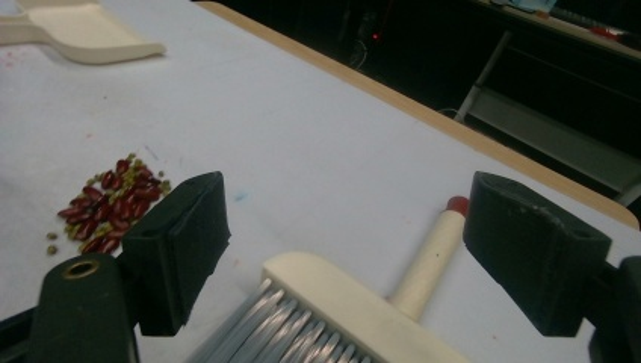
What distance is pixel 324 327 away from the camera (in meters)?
0.175

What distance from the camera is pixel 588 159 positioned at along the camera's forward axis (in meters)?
1.423

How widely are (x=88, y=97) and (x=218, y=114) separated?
118 millimetres

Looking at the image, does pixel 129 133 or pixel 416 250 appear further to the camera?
pixel 129 133

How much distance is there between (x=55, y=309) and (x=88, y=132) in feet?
0.898

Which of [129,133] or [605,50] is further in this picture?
[605,50]

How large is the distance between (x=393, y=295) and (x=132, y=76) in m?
0.341

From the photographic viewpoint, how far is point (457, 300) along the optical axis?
0.229 metres

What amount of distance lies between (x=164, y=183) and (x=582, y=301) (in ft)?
0.814

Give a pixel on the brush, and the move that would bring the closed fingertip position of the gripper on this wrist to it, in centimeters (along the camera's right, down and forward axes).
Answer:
(356,301), offset (1.1, 6.1, 7.2)

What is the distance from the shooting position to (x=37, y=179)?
22.5 cm

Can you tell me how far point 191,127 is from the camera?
1.007 ft

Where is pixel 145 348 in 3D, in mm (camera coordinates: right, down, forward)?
(-87, 84, 164)

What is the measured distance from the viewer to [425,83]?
1.727 meters

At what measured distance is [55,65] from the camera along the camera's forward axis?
33.4 cm

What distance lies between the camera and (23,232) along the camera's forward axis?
0.639ft

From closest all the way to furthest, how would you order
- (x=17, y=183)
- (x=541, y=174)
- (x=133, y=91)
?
(x=17, y=183) < (x=133, y=91) < (x=541, y=174)

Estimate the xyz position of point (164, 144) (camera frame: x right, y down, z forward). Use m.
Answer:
(-0.134, -0.032, 0.282)
